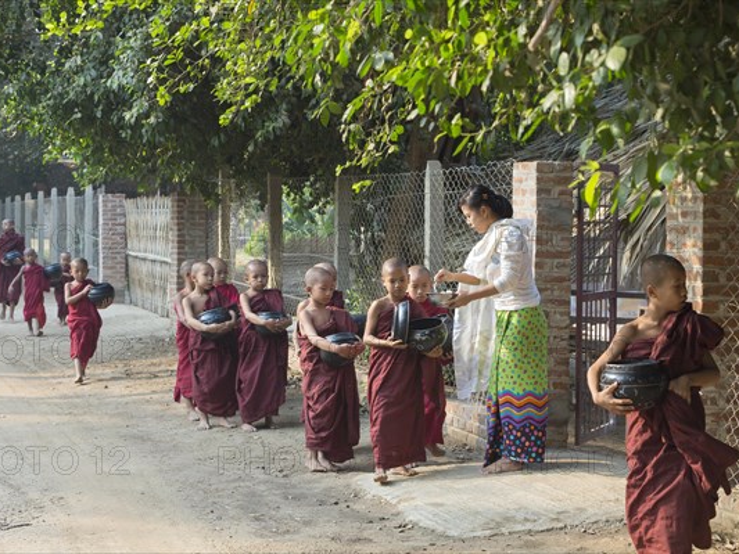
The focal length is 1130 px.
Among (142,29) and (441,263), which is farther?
(142,29)

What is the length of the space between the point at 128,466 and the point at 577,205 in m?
3.84

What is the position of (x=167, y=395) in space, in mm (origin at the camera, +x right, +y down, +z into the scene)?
(-2130, 1247, 11838)

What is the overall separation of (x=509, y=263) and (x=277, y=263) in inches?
283

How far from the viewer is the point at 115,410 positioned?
11.0 metres

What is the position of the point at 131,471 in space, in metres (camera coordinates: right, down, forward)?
(-1.74, 1.42, 8.22)

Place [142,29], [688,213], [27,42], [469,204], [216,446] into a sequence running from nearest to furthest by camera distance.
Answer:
[688,213]
[469,204]
[216,446]
[142,29]
[27,42]

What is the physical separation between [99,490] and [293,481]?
4.36 ft

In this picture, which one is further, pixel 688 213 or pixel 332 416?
pixel 332 416

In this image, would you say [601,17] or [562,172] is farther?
[562,172]

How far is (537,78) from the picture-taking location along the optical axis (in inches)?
183

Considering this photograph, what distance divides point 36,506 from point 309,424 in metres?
2.04

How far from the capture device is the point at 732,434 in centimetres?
619

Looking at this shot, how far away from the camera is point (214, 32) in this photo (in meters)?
8.85

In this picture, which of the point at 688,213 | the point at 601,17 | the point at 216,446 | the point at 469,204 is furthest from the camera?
the point at 216,446

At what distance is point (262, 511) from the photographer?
23.2ft

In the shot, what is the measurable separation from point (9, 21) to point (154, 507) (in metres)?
9.40

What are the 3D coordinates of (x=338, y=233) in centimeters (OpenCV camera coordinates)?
(-33, -48, 1236)

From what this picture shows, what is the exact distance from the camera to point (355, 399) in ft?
27.1

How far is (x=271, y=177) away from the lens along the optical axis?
45.9ft

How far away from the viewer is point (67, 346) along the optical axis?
16128 millimetres

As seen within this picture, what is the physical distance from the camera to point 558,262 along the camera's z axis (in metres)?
8.11

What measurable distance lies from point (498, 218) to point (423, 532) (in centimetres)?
216
